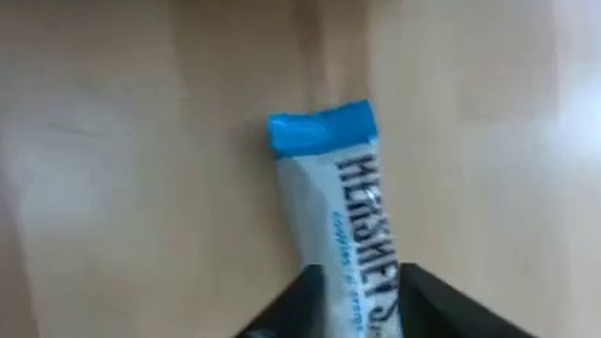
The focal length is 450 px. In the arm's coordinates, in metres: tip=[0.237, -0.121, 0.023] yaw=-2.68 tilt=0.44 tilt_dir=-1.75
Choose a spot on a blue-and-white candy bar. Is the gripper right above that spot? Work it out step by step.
Blue-and-white candy bar: at (346, 243)
Spot straight below the gripper: (346, 276)
Error right in the image ~ 0.000 m
Error up in the image ~ 0.009 m
Image right, in the arm's axes = (cos(yaw), sin(yaw)) = (cos(-2.68), sin(-2.68)) = (-0.895, -0.445)
Image up, in the arm's axes = (-sin(yaw), cos(yaw)) = (0.445, -0.895)
Move = error right * image right + error up * image up = 0.000 * (-0.895, -0.445) + 0.009 * (0.445, -0.895) = (0.004, -0.008) m
New position = tip + move = (0.237, -0.121) + (0.004, -0.008) = (0.241, -0.129) m
Distance to move = sqrt(0.004**2 + (-0.008)**2) = 0.009 m
Lined up (within 0.02 m)? 0.009 < 0.02, so yes
